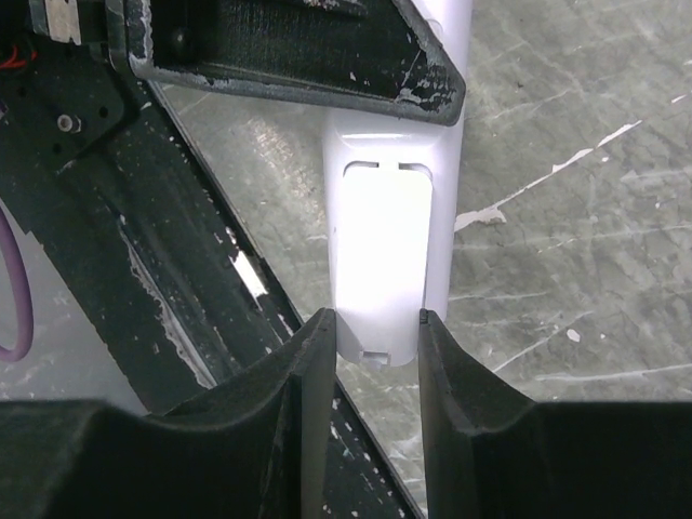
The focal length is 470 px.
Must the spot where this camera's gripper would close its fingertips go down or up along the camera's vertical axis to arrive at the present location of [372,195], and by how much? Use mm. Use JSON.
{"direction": "up", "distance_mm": 37}

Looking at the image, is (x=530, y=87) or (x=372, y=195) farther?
(x=530, y=87)

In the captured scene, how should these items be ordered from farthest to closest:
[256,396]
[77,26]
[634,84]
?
1. [634,84]
2. [77,26]
3. [256,396]

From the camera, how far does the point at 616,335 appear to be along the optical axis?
243mm

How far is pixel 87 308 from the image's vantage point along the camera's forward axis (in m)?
0.323

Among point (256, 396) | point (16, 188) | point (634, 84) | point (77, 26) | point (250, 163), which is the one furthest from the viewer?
point (16, 188)

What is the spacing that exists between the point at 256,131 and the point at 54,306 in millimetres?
182

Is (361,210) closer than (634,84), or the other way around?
(361,210)

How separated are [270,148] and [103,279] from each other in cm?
14.0

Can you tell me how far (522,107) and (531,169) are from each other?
33 mm

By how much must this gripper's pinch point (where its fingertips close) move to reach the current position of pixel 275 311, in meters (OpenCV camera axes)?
(-0.052, 0.014, 0.145)

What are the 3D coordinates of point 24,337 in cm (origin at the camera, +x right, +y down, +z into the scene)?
(-18.4, 4.5, 28.9)

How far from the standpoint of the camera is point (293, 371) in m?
0.092

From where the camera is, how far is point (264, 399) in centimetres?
7.7

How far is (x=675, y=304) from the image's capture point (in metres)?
0.233

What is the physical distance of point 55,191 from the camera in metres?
0.316

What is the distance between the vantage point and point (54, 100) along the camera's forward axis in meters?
0.302

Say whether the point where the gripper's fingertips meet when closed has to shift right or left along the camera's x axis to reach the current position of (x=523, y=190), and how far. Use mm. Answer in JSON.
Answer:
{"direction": "right", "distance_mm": 86}

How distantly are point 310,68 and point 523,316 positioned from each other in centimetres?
18.9

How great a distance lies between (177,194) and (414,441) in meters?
0.209

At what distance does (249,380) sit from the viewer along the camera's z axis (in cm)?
8.9

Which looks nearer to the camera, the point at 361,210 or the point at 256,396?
the point at 256,396

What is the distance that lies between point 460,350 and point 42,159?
0.313 metres

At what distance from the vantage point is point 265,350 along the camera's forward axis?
29.8 cm

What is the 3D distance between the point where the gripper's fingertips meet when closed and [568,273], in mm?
148

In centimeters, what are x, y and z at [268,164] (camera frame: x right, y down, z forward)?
(-4.5, -5.6, 28.2)

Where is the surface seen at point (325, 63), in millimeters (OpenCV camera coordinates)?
(-5, -51, 123)
